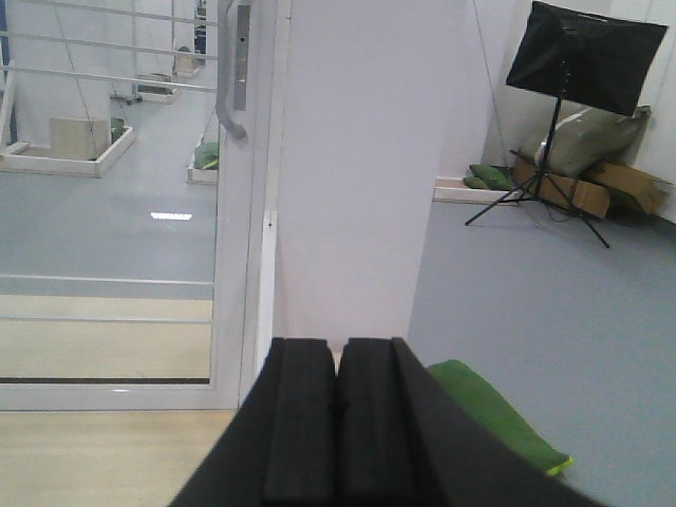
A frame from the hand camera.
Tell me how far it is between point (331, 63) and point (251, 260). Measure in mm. 497
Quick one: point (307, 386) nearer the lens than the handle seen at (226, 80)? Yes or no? Yes.
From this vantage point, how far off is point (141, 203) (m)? 1.211
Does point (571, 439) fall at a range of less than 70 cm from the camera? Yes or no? No.
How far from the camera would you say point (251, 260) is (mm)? 1282
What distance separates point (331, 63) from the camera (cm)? 115.7
